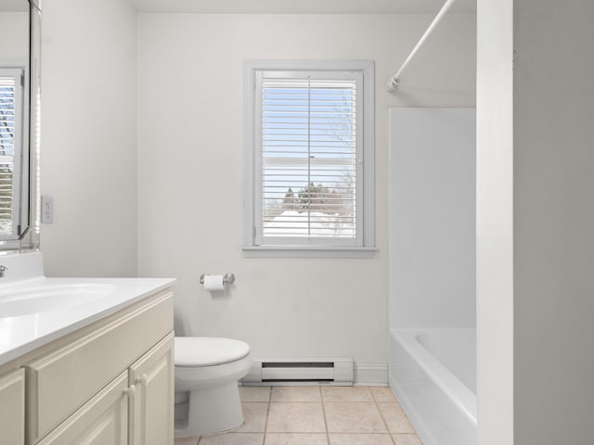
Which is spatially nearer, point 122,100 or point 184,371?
point 184,371

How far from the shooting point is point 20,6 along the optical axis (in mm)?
1481

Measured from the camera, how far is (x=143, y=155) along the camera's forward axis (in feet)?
8.30

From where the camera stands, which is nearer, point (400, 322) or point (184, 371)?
point (184, 371)

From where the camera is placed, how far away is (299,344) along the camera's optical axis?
2.53m

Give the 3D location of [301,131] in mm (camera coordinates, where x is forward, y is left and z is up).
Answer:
(2545, -26, 574)

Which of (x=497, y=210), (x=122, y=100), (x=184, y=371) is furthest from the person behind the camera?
(x=122, y=100)

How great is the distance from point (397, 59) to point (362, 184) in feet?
2.66

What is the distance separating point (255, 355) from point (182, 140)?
142 cm

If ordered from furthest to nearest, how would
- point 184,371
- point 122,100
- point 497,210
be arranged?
point 122,100 → point 184,371 → point 497,210

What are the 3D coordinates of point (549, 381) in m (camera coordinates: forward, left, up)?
(0.92, -0.57, -0.36)

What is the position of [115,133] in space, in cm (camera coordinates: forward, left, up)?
(226, 101, 49)

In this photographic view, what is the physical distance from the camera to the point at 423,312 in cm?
253

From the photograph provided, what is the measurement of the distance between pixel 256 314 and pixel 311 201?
2.58ft

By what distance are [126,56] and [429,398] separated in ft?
8.03

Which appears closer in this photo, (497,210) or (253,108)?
(497,210)

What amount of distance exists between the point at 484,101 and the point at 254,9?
188 cm

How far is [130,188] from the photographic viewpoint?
243cm

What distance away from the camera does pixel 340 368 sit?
8.21 feet

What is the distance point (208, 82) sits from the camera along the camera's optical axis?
252 cm

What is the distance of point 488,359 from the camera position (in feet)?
3.34

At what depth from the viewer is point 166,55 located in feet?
8.28

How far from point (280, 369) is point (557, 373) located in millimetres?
1824
